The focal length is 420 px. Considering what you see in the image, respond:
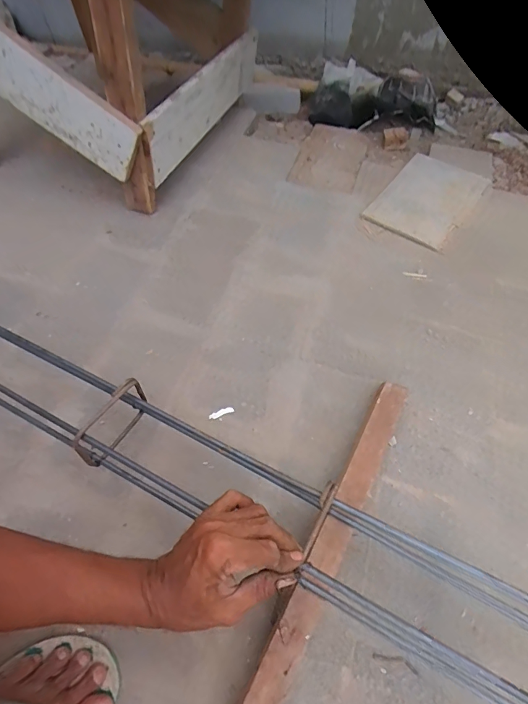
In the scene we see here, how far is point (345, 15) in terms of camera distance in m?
1.407

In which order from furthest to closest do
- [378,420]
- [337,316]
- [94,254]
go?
[94,254], [337,316], [378,420]

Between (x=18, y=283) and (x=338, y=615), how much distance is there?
69.3 centimetres

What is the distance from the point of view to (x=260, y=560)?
352mm

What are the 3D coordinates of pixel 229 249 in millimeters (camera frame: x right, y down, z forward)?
(-67, -196, 800)

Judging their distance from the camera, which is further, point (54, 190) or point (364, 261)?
point (54, 190)

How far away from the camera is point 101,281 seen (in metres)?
0.734

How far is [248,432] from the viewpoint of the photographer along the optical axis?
1.950ft

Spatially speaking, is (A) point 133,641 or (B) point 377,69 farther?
(B) point 377,69

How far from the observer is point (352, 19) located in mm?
1412

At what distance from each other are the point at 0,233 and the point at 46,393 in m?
0.375

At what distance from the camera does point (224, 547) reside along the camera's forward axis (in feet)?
1.122

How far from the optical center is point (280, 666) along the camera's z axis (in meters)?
0.402

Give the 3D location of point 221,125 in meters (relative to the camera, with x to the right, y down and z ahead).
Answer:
(-0.103, -0.551, 1.020)

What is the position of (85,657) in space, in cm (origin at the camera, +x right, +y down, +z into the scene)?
(-18.5, 31.7, 43.3)

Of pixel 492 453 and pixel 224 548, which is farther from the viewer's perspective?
pixel 492 453

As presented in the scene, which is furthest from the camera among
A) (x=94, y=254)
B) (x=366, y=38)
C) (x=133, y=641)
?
(x=366, y=38)

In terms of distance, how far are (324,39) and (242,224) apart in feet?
3.595

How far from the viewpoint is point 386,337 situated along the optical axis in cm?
69.3

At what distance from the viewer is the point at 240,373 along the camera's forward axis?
2.125ft

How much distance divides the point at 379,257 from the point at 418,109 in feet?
2.769

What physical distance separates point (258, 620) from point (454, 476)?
12.26 inches

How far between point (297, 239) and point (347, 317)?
21.1cm
